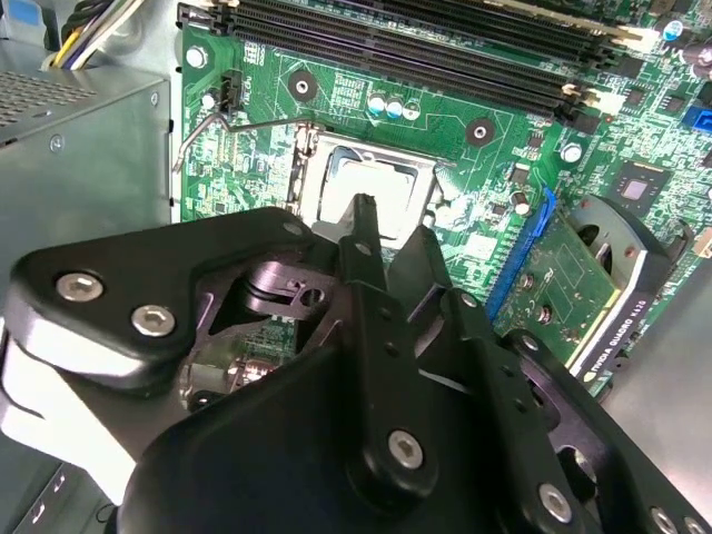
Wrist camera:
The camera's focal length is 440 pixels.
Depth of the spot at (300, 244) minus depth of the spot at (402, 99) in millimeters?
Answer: -68 mm.
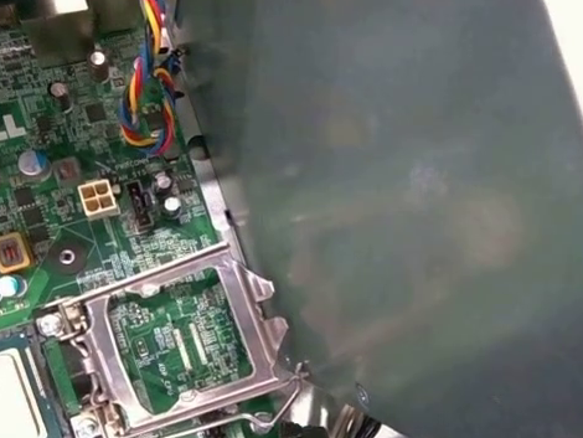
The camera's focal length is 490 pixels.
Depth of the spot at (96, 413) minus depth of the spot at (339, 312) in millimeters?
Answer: 41 mm.
